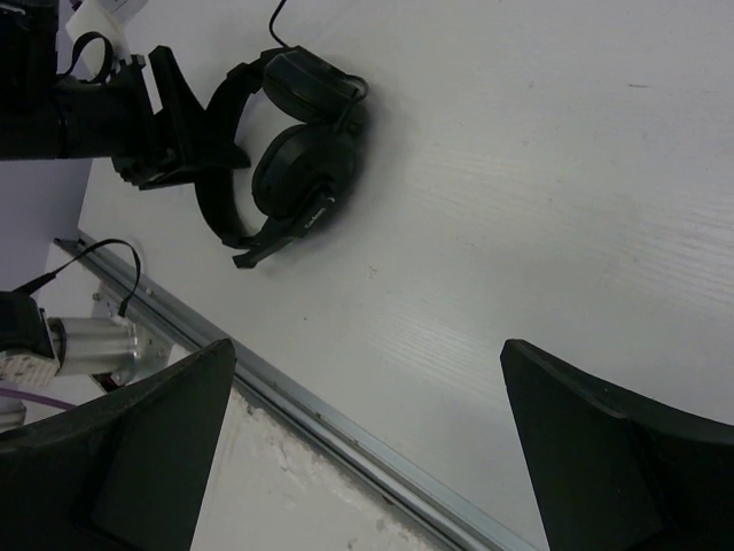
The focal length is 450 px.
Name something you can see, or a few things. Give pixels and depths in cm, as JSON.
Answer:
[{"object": "headphones", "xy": [293, 149], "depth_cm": 31.6}]

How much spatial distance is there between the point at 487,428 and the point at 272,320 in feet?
0.70

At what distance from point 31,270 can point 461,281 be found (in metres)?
0.71

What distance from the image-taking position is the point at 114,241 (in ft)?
1.98

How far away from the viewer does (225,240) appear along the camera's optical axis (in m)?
0.43

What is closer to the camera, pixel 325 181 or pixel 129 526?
pixel 129 526

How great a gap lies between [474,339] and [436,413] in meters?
0.06

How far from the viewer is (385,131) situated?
35.4cm

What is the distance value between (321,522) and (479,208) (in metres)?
0.27

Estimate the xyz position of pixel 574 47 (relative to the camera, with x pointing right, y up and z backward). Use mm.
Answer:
(124, 142, -274)

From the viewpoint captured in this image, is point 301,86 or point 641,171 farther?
point 301,86

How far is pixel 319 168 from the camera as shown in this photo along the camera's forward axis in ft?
1.08

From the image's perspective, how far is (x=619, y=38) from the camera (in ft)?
0.85

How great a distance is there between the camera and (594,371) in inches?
9.99

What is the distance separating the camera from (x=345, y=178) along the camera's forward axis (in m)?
0.35

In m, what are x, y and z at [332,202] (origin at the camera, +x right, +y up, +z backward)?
(-0.031, 0.058, -0.344)

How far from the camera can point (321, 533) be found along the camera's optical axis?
1.150 feet

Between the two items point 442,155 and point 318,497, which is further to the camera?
point 318,497
